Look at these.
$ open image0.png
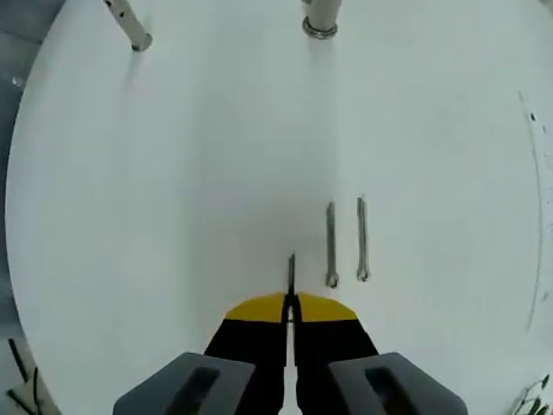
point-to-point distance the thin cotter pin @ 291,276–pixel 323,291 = 0.022 m
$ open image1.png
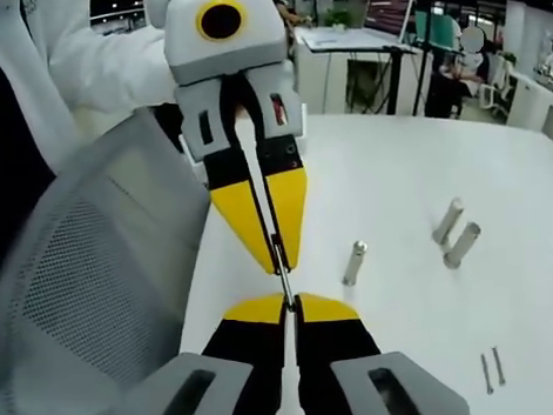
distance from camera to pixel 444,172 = 0.384 m
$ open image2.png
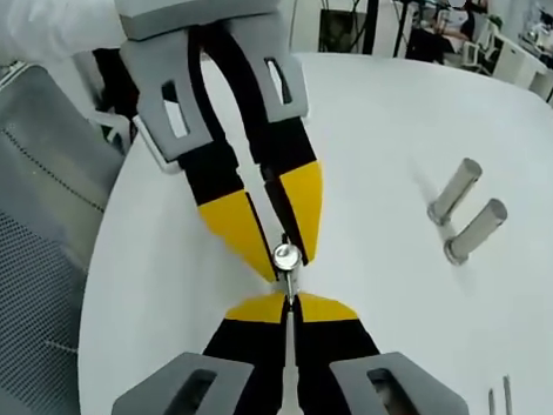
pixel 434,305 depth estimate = 0.149 m
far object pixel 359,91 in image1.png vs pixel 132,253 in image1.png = pixel 359,91 in image1.png
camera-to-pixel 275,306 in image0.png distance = 0.101 m
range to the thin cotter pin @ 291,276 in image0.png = 0.144 m
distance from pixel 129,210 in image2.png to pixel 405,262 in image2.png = 0.242 m
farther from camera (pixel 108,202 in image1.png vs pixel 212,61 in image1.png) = pixel 108,202 in image1.png
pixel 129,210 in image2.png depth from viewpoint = 0.207 m
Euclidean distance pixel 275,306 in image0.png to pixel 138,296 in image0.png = 0.100 m
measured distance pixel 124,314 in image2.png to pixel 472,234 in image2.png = 0.263 m
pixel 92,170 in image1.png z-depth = 0.215 m
